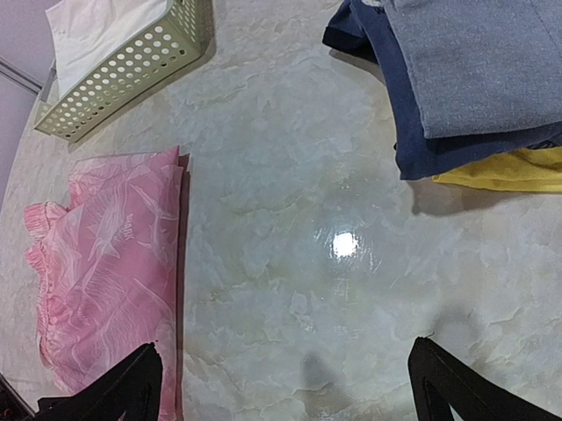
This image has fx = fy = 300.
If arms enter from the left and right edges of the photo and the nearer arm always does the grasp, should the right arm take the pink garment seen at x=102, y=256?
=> No.
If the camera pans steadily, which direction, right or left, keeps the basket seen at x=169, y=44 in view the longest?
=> Left.
